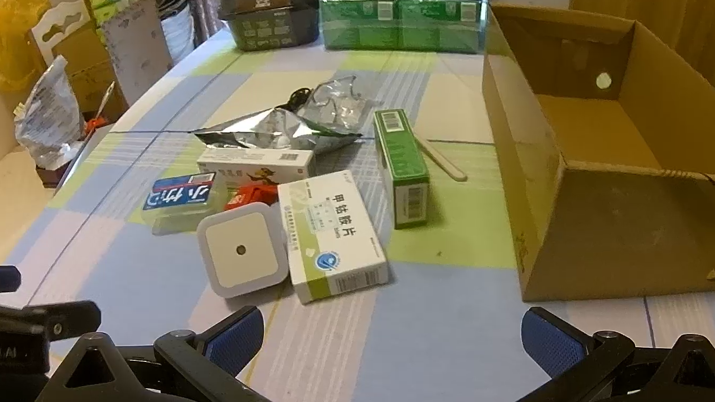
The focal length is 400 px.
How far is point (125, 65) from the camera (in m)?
1.037
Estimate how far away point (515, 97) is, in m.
0.297
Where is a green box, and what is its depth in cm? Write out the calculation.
Pixel: (398, 149)
Edges: (383, 171), (424, 161)
Size in pixels = √((424 - 383)² + (171 - 161)²) = 42 px
Real size ≈ 3.5 cm
Distance from the camera = focal length · real size / size in pixels = 400 · 3.5 / 42 = 33.3 cm
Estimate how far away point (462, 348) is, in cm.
26.3
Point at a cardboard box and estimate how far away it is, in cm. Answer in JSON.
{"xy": [638, 184], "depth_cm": 19.6}
